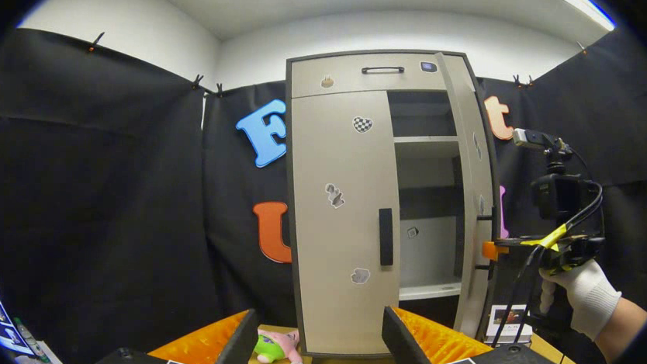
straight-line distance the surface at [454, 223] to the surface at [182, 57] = 72.6in
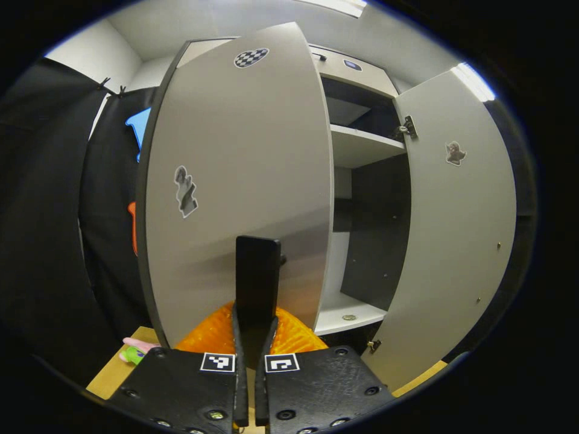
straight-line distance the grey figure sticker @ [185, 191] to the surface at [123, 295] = 29.6in
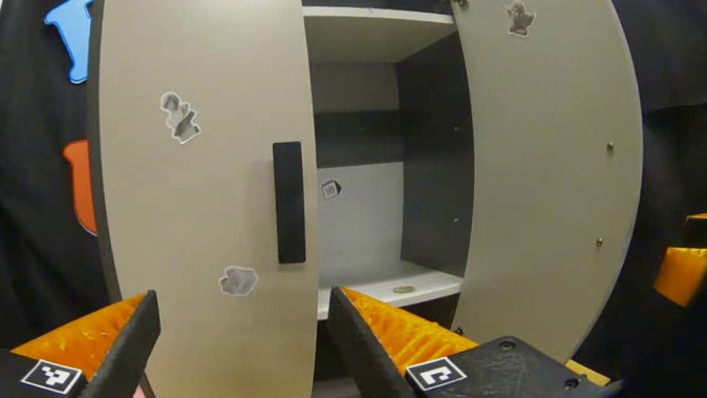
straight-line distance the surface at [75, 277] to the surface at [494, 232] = 36.7in
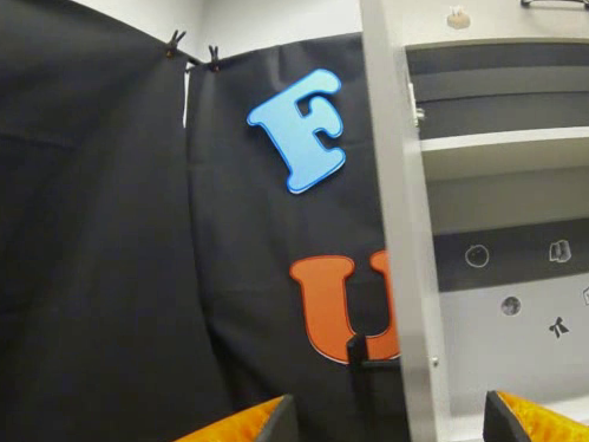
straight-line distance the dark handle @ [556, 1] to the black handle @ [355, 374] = 33.7in
